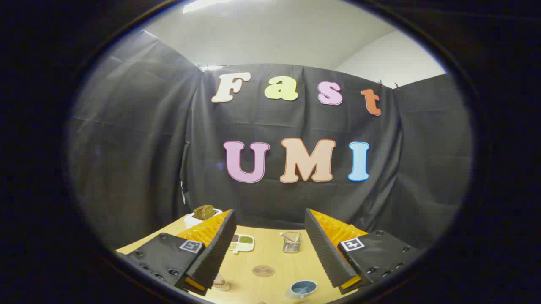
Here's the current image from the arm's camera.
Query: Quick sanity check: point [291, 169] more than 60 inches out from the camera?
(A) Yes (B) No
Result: B
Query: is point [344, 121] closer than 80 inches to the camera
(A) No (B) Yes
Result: B
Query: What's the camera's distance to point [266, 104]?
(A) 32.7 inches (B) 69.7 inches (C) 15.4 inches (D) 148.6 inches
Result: A
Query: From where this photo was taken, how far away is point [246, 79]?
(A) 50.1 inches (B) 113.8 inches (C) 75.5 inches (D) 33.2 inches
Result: D
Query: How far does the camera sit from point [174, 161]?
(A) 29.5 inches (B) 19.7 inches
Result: A
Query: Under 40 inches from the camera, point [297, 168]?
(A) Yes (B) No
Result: A
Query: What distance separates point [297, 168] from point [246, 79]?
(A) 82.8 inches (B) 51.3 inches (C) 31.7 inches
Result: C
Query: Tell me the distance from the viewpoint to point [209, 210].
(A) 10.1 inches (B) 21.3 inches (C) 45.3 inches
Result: B
